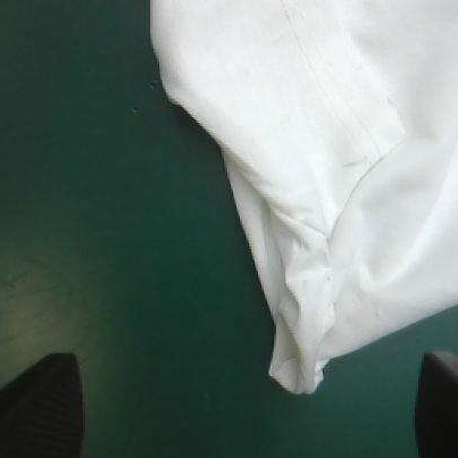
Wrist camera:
Operator: How much space is there between your fingertips and the white cloth at column 415, row 144?
Options: 17.2 centimetres | 5.6 centimetres | 9.8 centimetres
Robot: 17.2 centimetres
